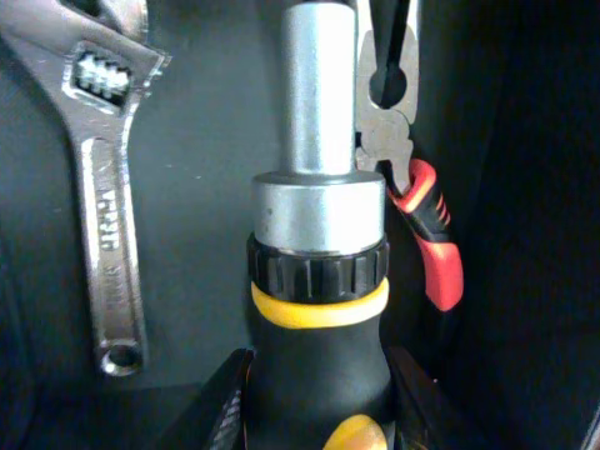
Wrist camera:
[request] What's the z-distance of the point at (106, 263) from the camera?
A) 0.27 m
B) 0.15 m
[reply] B)
[request] Given 0.07 m, is the point at (124, 345) nearer the camera than that?
A) No
B) Yes
[reply] A)
[request] Let me know the depth of the point at (520, 159).
A) 0.14 m
B) 0.07 m
C) 0.67 m
D) 0.31 m
[reply] A)
[request] Is the camera closer to the point at (76, 336) than to the point at (578, 344)?
A) Yes
B) No
[reply] B)
